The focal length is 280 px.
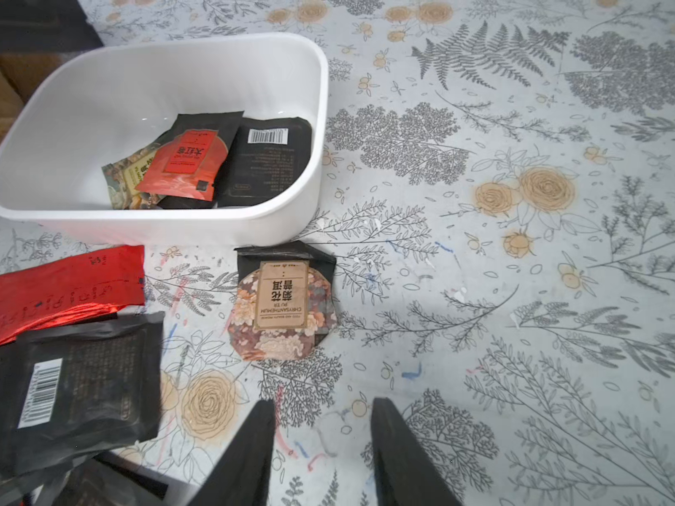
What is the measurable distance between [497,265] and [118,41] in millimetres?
512

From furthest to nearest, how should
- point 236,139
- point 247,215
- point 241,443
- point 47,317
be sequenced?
point 236,139, point 47,317, point 247,215, point 241,443

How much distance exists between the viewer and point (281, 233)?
0.202 meters

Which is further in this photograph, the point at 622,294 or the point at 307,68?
the point at 307,68

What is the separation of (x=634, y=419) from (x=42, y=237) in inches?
17.87

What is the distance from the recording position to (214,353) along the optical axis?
195 millimetres

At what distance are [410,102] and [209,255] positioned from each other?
8.94 inches

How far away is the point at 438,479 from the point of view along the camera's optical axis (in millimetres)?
64

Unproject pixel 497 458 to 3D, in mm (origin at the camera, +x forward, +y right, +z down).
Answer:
(164, 89, 108)

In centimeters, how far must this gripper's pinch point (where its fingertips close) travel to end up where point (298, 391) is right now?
9.6

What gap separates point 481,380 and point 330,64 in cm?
30.9

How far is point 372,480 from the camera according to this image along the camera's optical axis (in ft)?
0.532

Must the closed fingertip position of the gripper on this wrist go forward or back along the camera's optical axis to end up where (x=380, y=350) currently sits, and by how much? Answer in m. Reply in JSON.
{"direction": "forward", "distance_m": 0.095}

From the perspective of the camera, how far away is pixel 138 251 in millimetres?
228

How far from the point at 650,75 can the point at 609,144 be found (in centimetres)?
9.3

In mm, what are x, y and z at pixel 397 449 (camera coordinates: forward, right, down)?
(72, 15, 46)

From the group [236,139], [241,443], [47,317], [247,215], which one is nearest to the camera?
[241,443]

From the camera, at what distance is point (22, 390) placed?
16.9 centimetres

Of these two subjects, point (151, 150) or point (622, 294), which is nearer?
point (622, 294)

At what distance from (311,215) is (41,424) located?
20.9 cm

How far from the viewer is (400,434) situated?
3.01 inches

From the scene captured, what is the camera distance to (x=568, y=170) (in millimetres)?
236

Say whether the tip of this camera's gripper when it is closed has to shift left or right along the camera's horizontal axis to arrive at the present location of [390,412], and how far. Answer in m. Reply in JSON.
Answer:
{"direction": "right", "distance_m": 0.020}

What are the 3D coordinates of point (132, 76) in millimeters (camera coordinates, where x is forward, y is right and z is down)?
(252, -190, -153)

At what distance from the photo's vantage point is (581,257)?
207mm

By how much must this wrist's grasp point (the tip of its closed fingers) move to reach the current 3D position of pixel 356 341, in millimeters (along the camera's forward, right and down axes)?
(98, 17, 5)

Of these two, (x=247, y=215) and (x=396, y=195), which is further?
(x=396, y=195)
